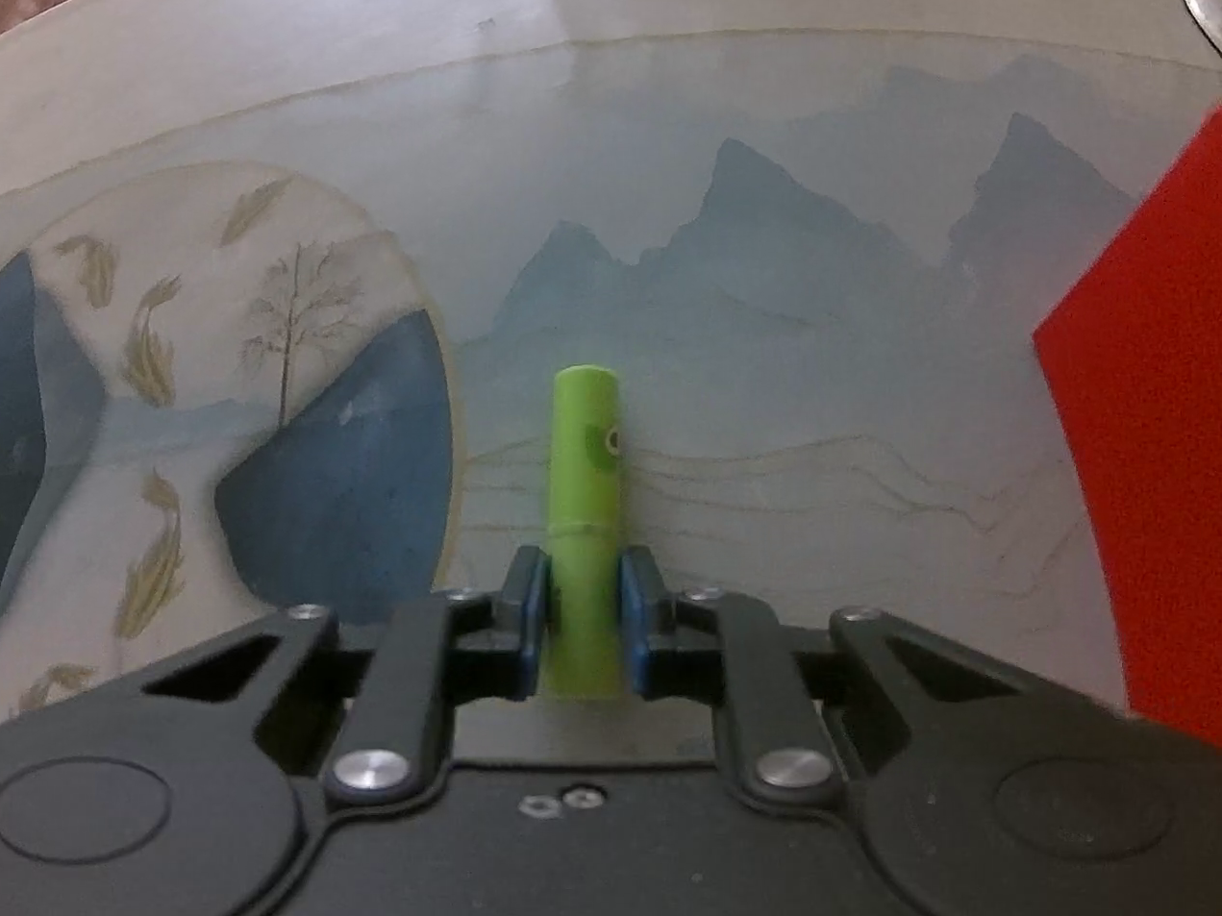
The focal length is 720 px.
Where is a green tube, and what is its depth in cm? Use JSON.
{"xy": [582, 657], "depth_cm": 13.2}
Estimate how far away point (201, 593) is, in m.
0.170
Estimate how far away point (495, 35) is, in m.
0.261
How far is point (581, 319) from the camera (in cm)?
20.3
